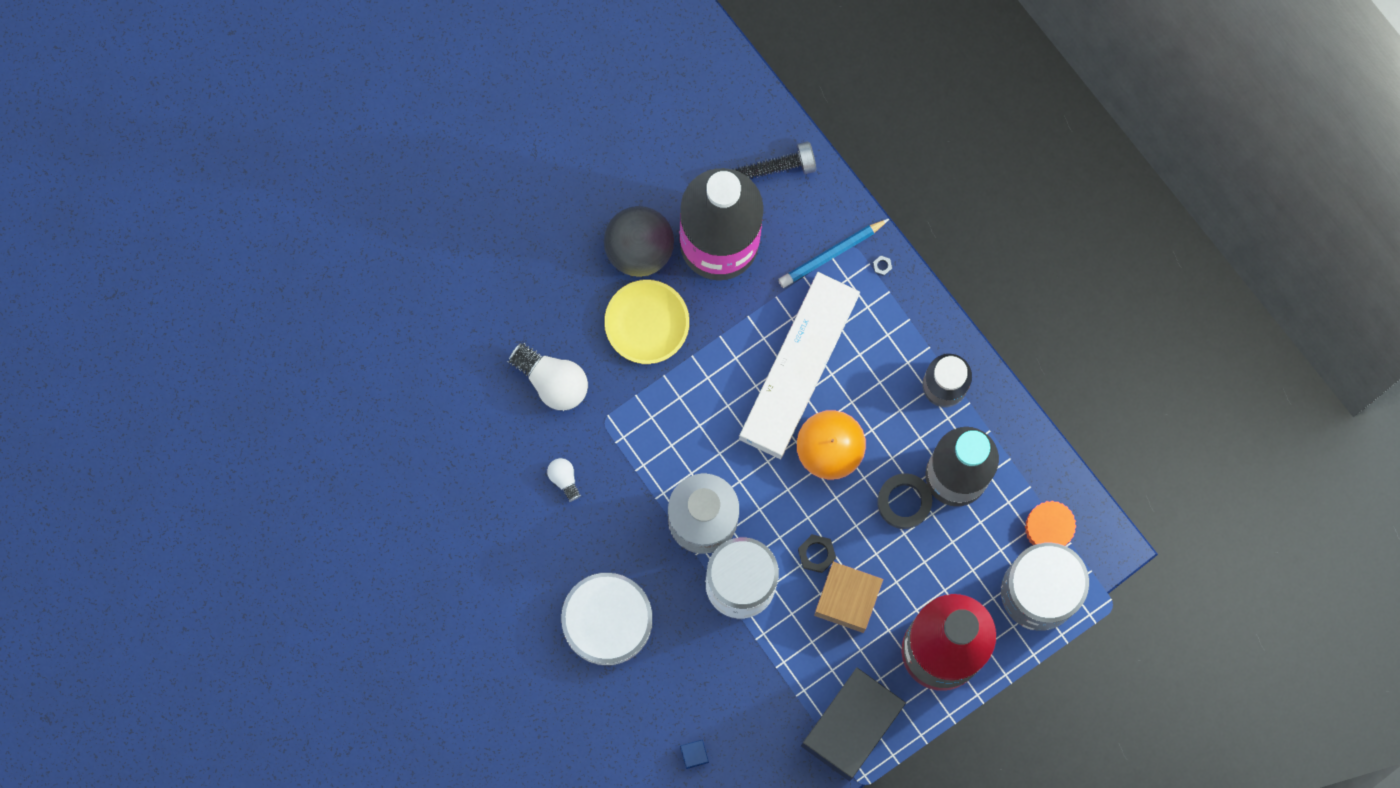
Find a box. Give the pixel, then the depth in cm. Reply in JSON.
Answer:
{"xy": [853, 724], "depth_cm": 434.8}

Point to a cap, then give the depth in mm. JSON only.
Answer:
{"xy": [1050, 524], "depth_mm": 4415}

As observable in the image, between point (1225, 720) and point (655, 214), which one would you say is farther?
point (1225, 720)

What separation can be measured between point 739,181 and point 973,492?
0.362 meters

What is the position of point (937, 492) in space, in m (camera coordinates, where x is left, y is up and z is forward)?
(-0.223, -0.092, 4.399)

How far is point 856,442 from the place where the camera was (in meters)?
4.397

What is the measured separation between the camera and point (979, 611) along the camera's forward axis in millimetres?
4225

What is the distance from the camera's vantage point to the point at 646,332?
4458 mm

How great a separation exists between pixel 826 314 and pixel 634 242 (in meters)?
0.194

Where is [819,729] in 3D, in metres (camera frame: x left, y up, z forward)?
(-0.111, -0.311, 4.347)

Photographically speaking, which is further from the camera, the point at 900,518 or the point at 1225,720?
the point at 1225,720

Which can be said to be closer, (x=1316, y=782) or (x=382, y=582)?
(x=382, y=582)

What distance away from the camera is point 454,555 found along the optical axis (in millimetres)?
4434

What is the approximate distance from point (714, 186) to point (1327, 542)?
1184 millimetres

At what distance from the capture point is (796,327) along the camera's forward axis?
4.425 m

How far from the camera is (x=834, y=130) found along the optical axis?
16.868 feet

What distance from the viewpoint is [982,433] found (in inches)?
169.40

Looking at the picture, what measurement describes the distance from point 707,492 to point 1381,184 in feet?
2.236

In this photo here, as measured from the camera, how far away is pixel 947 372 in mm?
4366
